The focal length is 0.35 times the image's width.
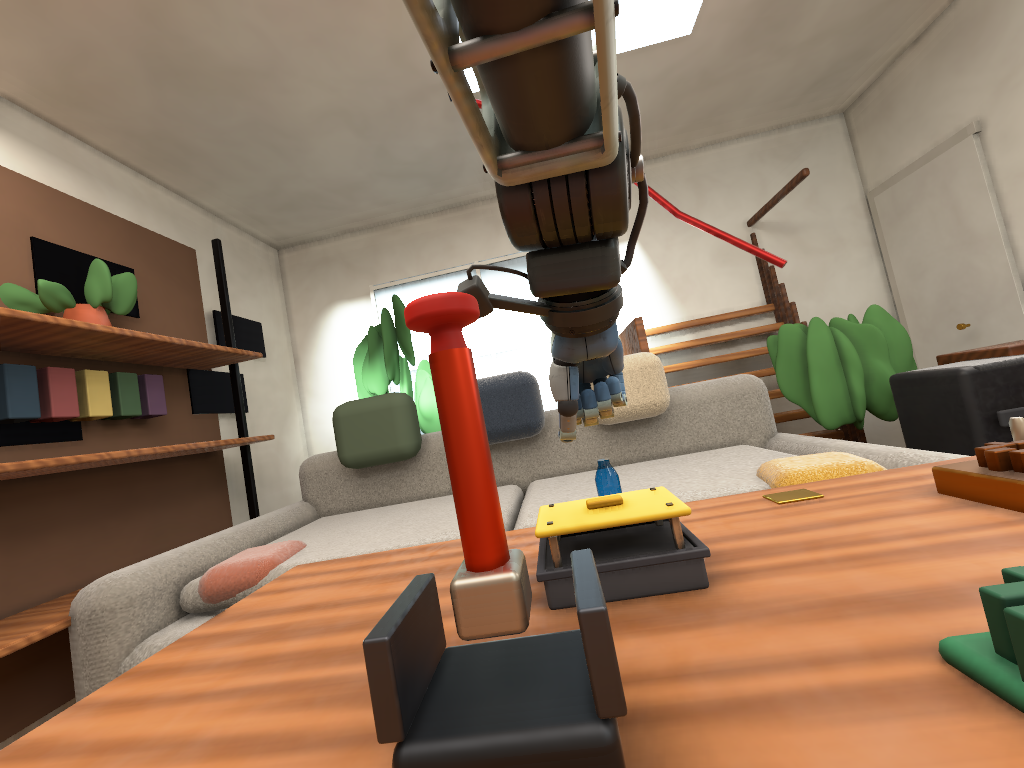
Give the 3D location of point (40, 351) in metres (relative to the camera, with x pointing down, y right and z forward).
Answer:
(-0.128, -1.860, 1.559)

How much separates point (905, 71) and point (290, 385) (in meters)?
4.64

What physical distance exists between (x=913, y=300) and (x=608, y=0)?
11.904 ft

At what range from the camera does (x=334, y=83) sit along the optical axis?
6.211ft

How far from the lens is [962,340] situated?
92.71 inches

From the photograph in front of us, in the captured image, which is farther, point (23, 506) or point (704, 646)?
point (23, 506)

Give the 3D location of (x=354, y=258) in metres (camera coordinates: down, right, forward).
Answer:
(-1.029, -1.291, 3.241)

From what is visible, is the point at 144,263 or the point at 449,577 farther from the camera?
the point at 144,263

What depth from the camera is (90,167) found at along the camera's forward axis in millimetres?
1961

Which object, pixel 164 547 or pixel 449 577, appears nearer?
pixel 449 577

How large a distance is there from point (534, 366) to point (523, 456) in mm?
948

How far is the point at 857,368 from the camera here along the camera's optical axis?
6.430 feet

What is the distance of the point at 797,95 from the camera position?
2.61m

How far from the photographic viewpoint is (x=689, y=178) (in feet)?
9.80

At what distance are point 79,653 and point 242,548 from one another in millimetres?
540

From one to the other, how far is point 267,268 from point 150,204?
91.4 cm

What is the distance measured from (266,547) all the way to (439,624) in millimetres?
1671

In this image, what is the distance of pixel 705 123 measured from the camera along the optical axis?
272.2cm

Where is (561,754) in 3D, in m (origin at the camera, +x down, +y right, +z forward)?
(0.150, 0.020, 0.160)

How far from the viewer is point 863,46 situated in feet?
7.53

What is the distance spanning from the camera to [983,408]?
143.3cm

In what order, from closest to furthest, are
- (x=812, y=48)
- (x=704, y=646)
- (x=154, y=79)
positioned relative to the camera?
(x=704, y=646), (x=154, y=79), (x=812, y=48)

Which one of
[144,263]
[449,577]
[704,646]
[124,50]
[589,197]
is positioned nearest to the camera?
[589,197]
